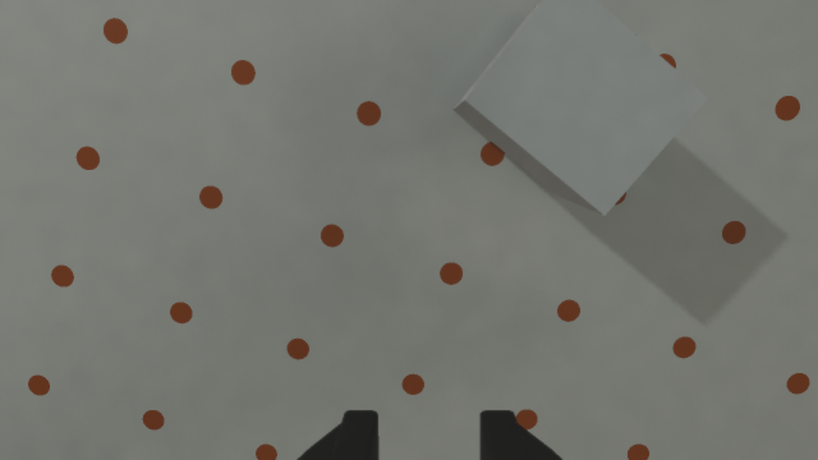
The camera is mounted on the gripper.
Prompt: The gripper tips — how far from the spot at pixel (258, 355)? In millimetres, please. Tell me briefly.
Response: About 91mm straight-line.

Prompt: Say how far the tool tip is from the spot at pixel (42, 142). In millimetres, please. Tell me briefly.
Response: Close to 167mm.

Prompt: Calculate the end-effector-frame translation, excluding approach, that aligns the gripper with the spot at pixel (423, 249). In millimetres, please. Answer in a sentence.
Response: Adjust 2mm to the left and 35mm up.

